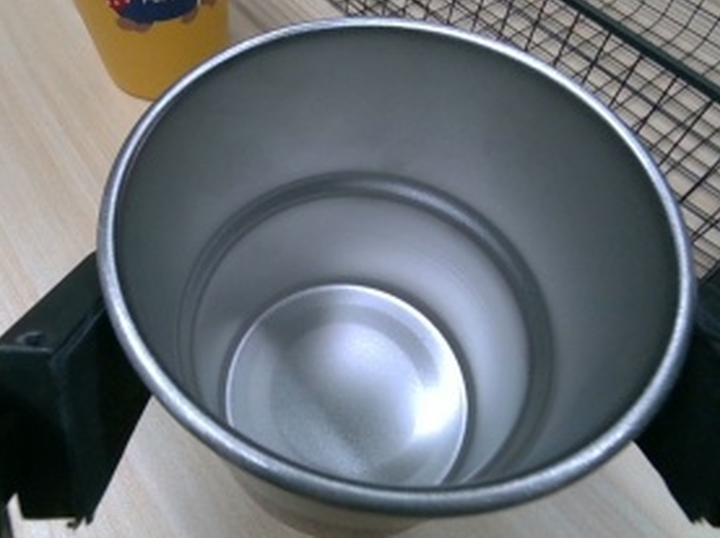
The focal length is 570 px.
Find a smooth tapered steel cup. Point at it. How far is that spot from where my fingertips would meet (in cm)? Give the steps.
Where the fingertips would meet: pixel (358, 259), depth ≈ 11.2 cm
Smooth tapered steel cup: pixel (396, 274), depth ≈ 13.6 cm
Forward = object depth - fingertip depth = 13.6 - 11.2 = 2.4 cm
Right of the fingertips ≈ 1.1 cm
Down from the fingertips ≈ 0.5 cm
Straight-line distance = sqrt(forward^2 + right^2 + down^2) = sqrt(2.4^2 + 1.1^2 + 0.5^2) = 2.7 cm
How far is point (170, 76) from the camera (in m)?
0.25
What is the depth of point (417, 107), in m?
0.10
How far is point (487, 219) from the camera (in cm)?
10.9
